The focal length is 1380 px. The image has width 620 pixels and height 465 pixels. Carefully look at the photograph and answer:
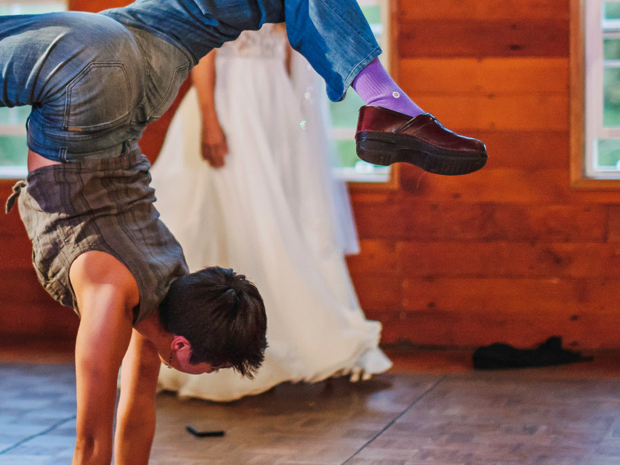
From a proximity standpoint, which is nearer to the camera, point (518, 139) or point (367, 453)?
point (367, 453)

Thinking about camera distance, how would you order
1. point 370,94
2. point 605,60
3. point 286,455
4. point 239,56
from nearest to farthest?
point 370,94 → point 286,455 → point 239,56 → point 605,60

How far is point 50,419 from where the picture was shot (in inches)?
183

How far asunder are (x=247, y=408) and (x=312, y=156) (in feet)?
3.28

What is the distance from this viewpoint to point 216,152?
16.4 ft

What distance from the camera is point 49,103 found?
9.13 ft

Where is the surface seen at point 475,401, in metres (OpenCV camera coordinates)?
(0.58, 0.59, 4.98)

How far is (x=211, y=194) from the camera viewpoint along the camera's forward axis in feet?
16.6

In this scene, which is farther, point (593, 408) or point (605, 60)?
point (605, 60)

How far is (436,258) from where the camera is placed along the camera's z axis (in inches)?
238

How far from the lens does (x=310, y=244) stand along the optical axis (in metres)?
5.17

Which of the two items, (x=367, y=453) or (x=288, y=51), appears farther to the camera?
(x=288, y=51)

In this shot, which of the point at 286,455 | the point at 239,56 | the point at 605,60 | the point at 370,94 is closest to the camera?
the point at 370,94

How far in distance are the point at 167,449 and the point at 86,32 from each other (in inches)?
72.1

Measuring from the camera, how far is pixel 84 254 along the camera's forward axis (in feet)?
9.44

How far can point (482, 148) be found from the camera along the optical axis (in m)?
2.83

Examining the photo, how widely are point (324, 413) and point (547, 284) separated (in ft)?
5.36

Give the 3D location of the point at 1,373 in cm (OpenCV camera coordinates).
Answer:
(-123, 57, 548)

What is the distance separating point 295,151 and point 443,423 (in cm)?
119

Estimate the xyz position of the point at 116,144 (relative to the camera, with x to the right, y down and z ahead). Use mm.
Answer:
(-417, -188, 2946)

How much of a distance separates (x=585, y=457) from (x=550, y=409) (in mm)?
688

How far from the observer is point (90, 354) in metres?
2.76

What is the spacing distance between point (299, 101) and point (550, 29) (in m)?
1.31
